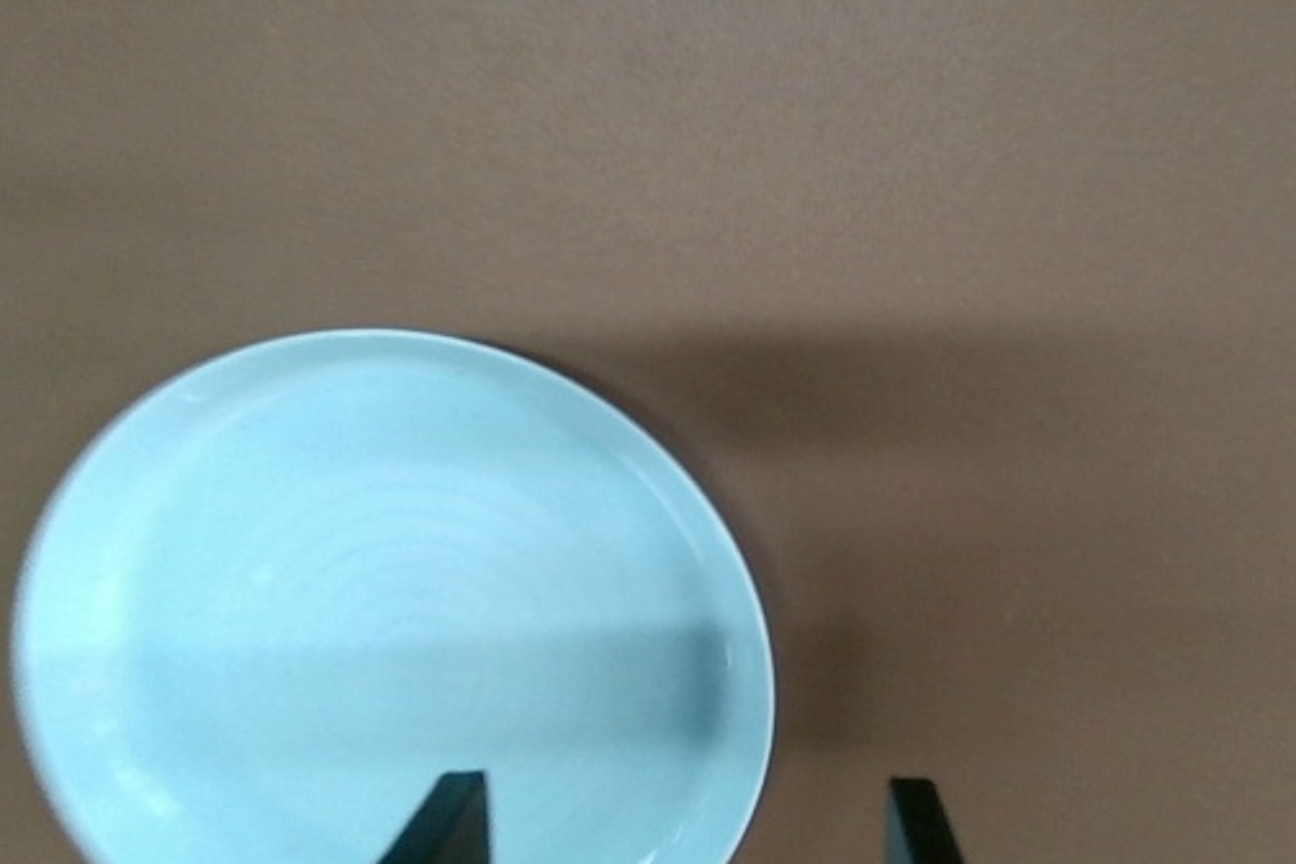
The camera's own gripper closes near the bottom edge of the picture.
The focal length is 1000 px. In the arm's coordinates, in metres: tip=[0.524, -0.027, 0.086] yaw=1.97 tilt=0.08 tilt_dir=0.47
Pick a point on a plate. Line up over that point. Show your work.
Plate: at (356, 564)
Spot straight below the gripper: (710, 644)
Offset right in the image ≈ -0.086 m
Offset up in the image ≈ 0.021 m
Image right, in the arm's axes = (cos(yaw), sin(yaw)) = (cos(1.97), sin(1.97)) = (-0.389, 0.921)
Image up, in the arm's axes = (-sin(yaw), cos(yaw)) = (-0.921, -0.389)
Move = offset right × image right + offset up × image up = -0.086 × (-0.389, 0.921) + 0.021 × (-0.921, -0.389) = (0.014, -0.087) m
Target = tip + move = (0.524, -0.027) + (0.014, -0.087) = (0.538, -0.114) m
Length of the move = √(0.014² + (-0.087)²) = 0.088 m
Lined up to begin with (within 0.02 m)? 0.088 ≥ 0.02, so no
